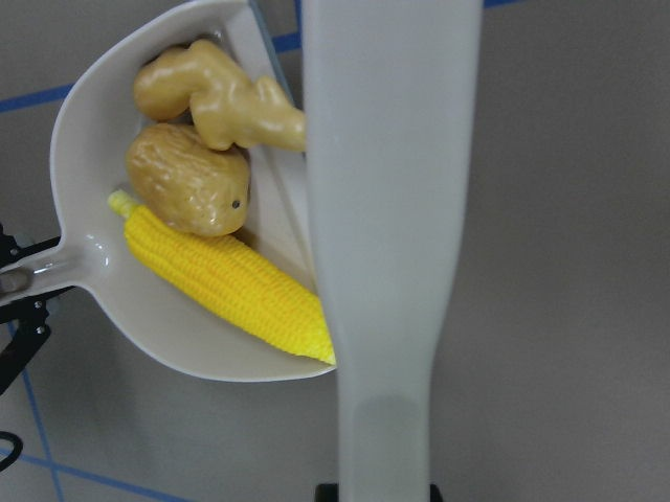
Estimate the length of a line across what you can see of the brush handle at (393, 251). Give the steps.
Real span ≈ 3.2 cm
Edges: (314, 251), (458, 251)
Span in the image = 458 − 314 = 144 px
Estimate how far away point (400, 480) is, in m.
0.120
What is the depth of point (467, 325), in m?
0.313
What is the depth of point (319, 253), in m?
0.108
